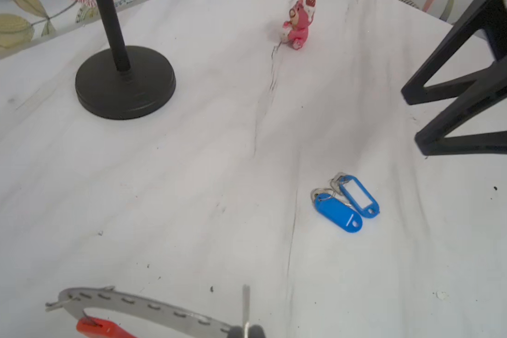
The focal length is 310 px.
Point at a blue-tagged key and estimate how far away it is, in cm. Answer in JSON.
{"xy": [332, 208], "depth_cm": 30.0}
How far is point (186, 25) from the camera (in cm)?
46.9
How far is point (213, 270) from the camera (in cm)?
26.1
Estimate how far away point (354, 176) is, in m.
0.330
